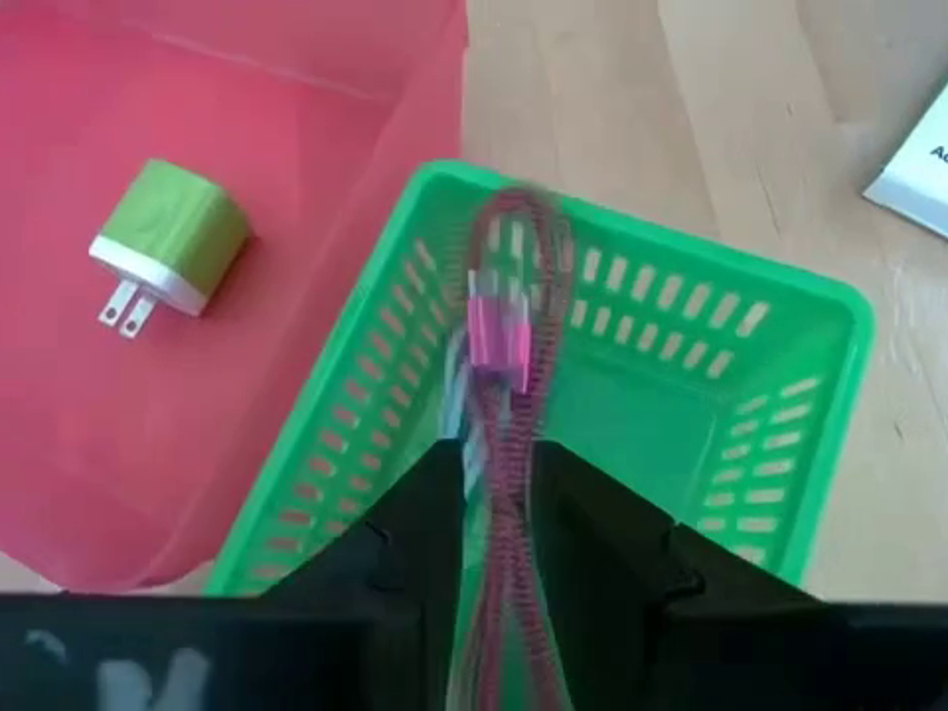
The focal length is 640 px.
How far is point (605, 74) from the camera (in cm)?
23.4
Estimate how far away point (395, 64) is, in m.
0.22
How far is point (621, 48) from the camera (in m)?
0.24
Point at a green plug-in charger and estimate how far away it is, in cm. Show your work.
Position in the image: (166, 241)
Edge pixels: (107, 221), (216, 288)
Apparent size = √((216 − 107)² + (288 − 221)²) = 128 px
Real size ≈ 4.0 cm
Depth = focal length × real size / apparent size = 640 × 4.0 / 128 = 20.0 cm
